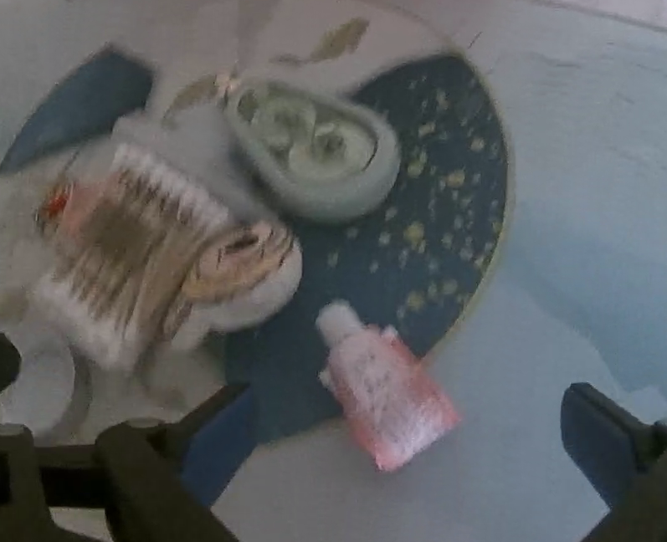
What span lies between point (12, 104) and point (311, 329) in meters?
0.225

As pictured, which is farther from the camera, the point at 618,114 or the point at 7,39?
the point at 7,39

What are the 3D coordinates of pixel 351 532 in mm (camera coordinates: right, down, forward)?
(4, 80, 180)

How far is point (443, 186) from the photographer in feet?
0.777

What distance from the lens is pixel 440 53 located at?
0.900 feet

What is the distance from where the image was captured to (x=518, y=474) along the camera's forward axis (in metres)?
0.181

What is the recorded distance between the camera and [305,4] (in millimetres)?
307

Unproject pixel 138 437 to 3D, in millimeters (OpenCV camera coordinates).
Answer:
(-31, 26, 91)

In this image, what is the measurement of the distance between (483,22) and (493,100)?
56 millimetres

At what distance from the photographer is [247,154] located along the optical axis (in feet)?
0.798

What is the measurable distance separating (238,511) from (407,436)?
0.062 meters

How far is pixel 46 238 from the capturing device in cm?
25.4

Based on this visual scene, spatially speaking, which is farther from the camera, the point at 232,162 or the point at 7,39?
the point at 7,39

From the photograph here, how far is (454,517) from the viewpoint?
0.177m

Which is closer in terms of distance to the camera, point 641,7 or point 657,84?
point 657,84

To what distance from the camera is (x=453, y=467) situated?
0.185 meters

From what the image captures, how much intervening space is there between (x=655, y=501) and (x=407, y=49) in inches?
9.85

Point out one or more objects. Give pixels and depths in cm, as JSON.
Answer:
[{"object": "pink tube", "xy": [385, 388], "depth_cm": 17.4}]
